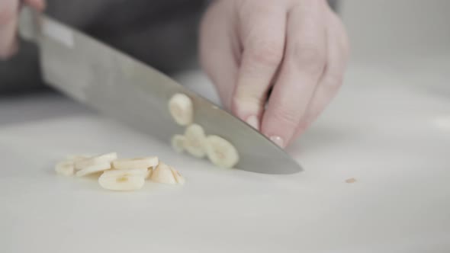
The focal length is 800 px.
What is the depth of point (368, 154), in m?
0.473
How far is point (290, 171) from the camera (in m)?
0.436
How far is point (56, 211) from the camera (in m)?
0.404
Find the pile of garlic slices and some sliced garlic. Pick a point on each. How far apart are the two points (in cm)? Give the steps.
Pile of garlic slices: pixel (120, 171), depth ≈ 42.2 cm
Sliced garlic: pixel (123, 179), depth ≈ 42.0 cm
Offset across the image ≈ 0.5 cm
Depth offset = 42.2 - 42.0 = 0.2 cm
Total distance = √(offset across the image² + depth offset²) = √(0.5² + 0.2²) = 0.5 cm
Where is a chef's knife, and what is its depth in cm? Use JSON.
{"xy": [138, 93], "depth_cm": 48.6}
